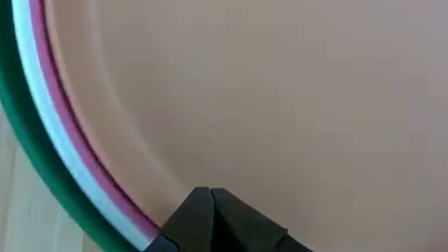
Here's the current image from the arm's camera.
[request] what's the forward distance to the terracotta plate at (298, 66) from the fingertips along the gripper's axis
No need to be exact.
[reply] 2 centimeters
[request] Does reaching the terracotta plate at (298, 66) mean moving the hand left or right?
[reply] Right
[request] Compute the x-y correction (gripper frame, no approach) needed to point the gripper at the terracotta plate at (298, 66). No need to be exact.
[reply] 3 centimeters right; 4 centimeters up
